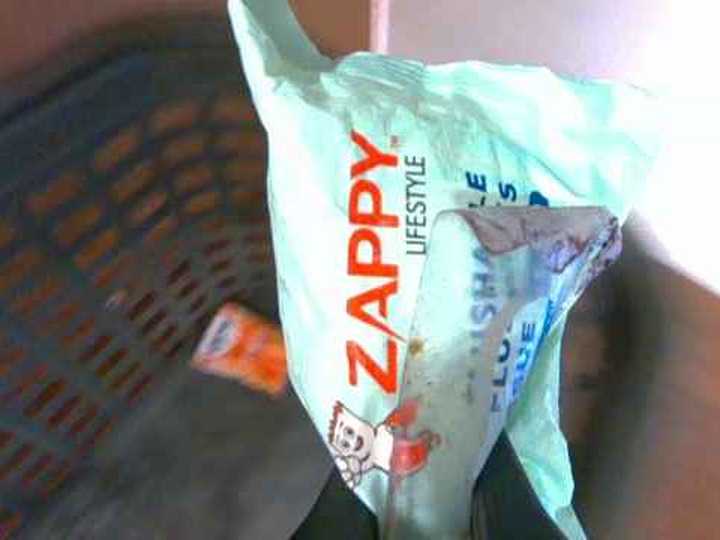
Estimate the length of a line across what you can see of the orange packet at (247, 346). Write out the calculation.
Physical size ≈ 5.2 cm
Edge pixels: (236, 378), (258, 317)
Size in pixels = sqrt((258 - 236)^2 + (378 - 317)^2) = 65 px
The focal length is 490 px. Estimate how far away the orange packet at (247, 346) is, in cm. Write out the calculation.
Depth = focal length * physical size / size in pixels = 490 * 5.2 / 65 = 39.2 cm
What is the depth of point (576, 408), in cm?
46.4
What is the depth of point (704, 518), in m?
0.433
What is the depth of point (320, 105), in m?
0.086
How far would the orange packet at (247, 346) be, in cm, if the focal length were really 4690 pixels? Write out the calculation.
Depth = focal length * physical size / size in pixels = 4690 * 5.2 / 65 = 375.2 cm
